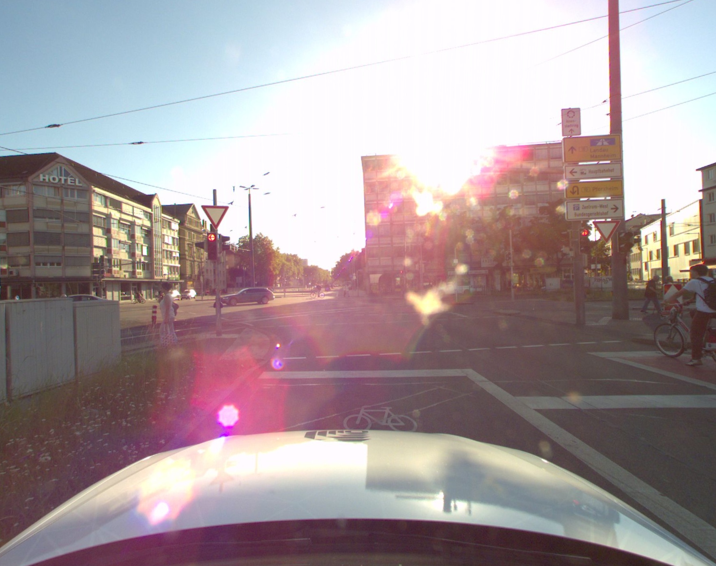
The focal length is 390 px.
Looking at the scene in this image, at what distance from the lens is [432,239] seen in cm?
5317

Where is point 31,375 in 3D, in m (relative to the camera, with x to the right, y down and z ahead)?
(-3.77, 1.06, 4.26)

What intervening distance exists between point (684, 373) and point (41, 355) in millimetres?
9170

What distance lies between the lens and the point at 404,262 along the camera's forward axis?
50.7 meters

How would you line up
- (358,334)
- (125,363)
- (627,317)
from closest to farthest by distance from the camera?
(125,363) < (358,334) < (627,317)

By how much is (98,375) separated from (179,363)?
3.62ft

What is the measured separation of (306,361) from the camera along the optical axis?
25.0 ft

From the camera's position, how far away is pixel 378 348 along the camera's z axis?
920 centimetres

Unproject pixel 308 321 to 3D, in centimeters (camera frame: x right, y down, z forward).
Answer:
(-209, 157, 1616)

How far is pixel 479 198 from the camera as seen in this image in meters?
55.0

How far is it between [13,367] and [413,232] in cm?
5319

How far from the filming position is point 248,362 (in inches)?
275

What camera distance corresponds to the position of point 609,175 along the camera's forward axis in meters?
13.4

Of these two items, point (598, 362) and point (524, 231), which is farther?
point (524, 231)

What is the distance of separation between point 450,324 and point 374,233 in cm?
4230

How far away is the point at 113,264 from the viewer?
56601 millimetres

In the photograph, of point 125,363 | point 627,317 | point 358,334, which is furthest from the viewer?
point 627,317

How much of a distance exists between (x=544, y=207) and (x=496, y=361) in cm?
4828

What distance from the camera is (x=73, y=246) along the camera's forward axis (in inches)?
1965

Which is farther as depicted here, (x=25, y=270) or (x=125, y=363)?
(x=25, y=270)

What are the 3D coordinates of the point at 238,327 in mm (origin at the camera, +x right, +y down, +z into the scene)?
(-4424, 1621, 14111)

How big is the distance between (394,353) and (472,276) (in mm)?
49021

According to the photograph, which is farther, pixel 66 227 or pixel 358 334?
pixel 66 227
